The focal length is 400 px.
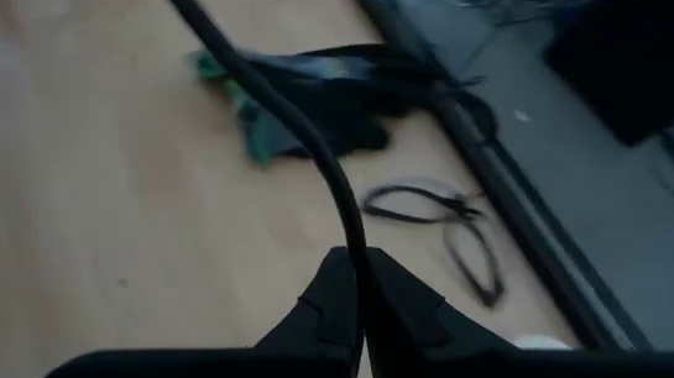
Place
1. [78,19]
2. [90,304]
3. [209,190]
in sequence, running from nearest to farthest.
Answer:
[90,304], [209,190], [78,19]

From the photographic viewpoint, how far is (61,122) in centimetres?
31.2

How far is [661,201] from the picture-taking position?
1861 millimetres

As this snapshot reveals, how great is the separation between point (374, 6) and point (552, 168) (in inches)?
60.95

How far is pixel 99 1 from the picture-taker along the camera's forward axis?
37.9 centimetres

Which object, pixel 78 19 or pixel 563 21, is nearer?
pixel 78 19

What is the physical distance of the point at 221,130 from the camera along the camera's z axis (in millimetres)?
355

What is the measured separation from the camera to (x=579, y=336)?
1.206 feet

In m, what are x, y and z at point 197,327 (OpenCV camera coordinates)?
(-0.098, 0.098, 0.276)

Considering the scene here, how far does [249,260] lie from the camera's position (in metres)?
0.310

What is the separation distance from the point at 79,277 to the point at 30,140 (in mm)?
119

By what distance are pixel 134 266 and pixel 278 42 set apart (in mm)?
269

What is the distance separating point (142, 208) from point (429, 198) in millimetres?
253

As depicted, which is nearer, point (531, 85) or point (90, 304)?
point (90, 304)

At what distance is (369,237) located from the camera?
13.85 inches

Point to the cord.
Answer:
(353,246)

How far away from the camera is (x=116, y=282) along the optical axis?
273 millimetres

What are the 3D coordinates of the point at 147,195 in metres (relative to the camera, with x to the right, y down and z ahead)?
(-0.148, 0.005, 0.307)
